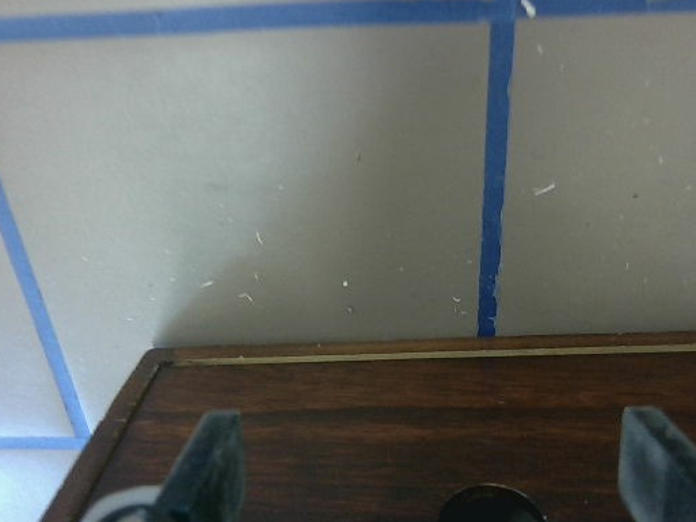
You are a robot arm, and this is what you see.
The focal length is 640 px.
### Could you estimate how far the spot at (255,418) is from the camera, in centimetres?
About 29.2 cm.

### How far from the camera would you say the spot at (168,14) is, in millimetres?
That's 265 mm.

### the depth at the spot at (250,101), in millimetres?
The depth is 279 mm.

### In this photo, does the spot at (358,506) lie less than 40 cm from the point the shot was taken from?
Yep

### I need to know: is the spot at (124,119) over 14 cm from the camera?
Yep

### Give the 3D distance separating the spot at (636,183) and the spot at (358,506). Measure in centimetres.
Best guess: 18.4 cm.

